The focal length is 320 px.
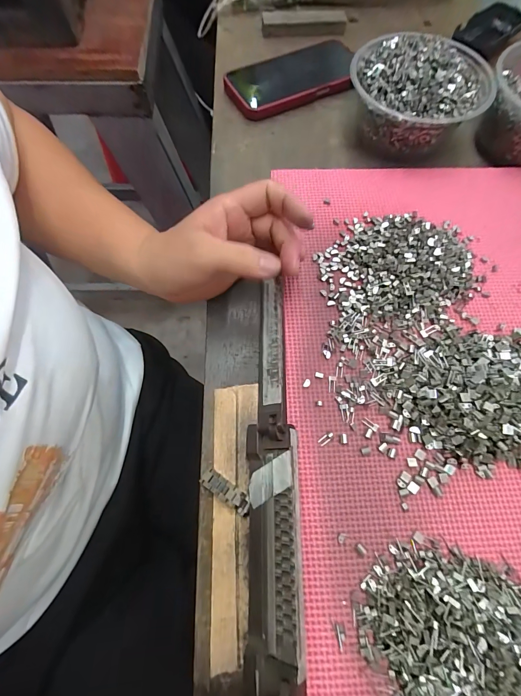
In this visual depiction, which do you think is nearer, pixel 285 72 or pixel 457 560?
pixel 457 560

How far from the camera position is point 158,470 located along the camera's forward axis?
0.329 m

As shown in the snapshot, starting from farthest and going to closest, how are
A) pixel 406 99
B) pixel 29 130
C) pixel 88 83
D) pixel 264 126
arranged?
pixel 88 83
pixel 264 126
pixel 406 99
pixel 29 130

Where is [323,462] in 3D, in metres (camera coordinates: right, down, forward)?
(0.045, 0.081, 0.226)

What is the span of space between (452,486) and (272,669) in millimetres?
158

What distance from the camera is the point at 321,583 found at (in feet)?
0.659

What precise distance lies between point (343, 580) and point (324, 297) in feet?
0.664

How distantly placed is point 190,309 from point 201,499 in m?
0.859

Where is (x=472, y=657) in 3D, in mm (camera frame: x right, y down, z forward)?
(117, 169, 175)

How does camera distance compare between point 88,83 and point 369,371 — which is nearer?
point 369,371

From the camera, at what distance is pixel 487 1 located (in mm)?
454

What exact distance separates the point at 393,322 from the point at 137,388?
10.24 inches

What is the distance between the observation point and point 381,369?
0.247 metres

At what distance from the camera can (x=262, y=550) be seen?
204 mm

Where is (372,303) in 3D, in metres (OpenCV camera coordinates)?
(0.094, -0.038, 0.267)

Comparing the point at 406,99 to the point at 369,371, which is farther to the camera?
the point at 406,99

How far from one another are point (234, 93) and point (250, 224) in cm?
24.3

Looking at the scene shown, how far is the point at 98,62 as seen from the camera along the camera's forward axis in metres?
0.467

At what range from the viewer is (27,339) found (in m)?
0.171

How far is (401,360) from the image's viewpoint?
0.816ft

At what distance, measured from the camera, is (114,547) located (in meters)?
0.298

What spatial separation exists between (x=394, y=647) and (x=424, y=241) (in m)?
0.284

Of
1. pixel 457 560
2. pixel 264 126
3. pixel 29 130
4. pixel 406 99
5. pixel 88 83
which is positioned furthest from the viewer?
pixel 88 83
